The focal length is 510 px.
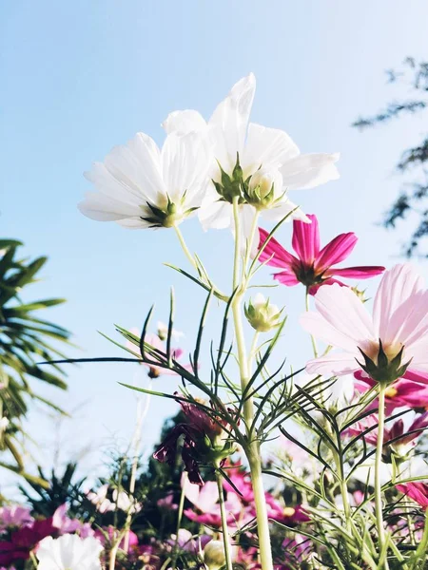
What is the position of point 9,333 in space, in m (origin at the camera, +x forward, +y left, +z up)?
(4.67, 1.85, -0.44)

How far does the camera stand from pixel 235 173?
1.22 ft

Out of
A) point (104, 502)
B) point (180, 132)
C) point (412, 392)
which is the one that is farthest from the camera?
point (104, 502)

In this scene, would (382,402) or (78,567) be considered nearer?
(382,402)

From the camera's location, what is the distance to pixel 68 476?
107 centimetres

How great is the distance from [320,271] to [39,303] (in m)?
4.88

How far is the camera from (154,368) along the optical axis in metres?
0.92

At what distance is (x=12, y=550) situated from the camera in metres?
0.77

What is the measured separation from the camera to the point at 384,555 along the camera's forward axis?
8.0 inches

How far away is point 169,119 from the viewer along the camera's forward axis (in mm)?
372

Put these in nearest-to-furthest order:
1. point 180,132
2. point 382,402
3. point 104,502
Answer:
point 382,402
point 180,132
point 104,502

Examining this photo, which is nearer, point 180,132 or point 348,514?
point 348,514

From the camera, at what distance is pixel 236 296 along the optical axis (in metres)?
0.31

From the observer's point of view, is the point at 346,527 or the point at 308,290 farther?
the point at 308,290

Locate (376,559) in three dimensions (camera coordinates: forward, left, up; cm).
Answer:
(25, -8, -14)

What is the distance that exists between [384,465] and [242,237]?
0.22 meters

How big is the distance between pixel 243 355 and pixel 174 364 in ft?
0.13

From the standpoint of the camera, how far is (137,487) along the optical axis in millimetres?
1141

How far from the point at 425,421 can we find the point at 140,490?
648mm

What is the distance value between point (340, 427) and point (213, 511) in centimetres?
59

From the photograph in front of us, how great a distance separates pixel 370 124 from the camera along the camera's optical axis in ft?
17.3

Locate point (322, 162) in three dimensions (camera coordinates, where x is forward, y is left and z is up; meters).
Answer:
(0.38, -0.08, 0.09)

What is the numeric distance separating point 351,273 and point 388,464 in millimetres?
164
